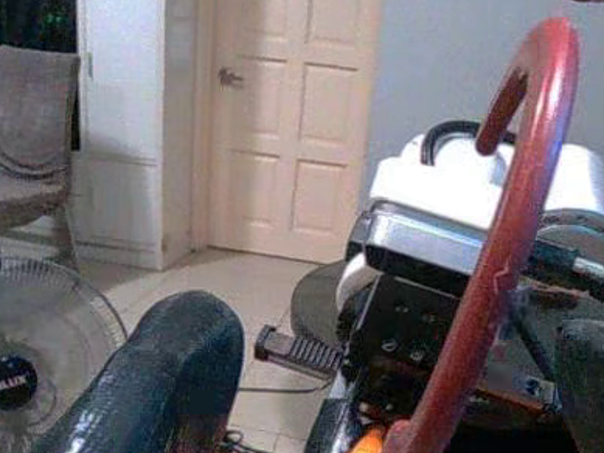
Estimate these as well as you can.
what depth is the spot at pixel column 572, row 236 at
I'd say 10.7 inches.

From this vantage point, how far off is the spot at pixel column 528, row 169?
Estimated at 3.1 inches.

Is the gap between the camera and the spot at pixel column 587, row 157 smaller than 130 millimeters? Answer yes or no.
No

